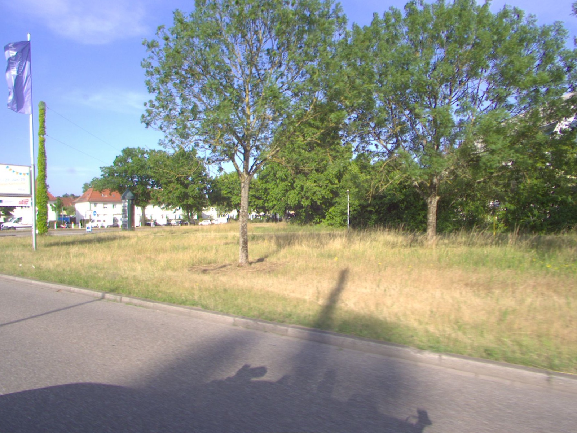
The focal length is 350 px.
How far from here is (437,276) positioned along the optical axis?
9010 mm

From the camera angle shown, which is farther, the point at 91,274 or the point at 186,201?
the point at 186,201

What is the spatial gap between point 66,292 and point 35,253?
11019mm

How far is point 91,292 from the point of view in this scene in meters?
7.71

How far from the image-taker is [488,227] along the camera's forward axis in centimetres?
2576

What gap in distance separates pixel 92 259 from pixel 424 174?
43.0 ft

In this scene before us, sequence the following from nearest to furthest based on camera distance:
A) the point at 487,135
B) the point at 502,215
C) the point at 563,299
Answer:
the point at 563,299, the point at 487,135, the point at 502,215

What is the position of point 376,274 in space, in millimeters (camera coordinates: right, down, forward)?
(2334, 1479, 9371)

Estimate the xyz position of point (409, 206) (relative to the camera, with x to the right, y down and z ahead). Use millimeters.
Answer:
(9629, -722, 28101)

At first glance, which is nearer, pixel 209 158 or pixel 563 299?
pixel 563 299

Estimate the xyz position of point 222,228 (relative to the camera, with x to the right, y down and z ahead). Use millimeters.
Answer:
(-6953, 1265, 37391)

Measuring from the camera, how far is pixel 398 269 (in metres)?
10.2

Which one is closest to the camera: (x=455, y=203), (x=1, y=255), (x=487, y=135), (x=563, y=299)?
(x=563, y=299)

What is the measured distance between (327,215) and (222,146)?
83.4ft

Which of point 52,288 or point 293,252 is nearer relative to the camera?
point 52,288

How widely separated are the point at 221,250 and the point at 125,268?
249 inches

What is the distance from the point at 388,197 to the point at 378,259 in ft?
56.4

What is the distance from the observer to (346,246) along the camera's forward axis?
622 inches

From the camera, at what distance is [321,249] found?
15.4 metres

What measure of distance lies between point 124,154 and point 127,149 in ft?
5.14

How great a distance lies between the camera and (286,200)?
118 feet

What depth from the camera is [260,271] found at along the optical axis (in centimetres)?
1112

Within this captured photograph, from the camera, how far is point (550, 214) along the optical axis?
24.9 m
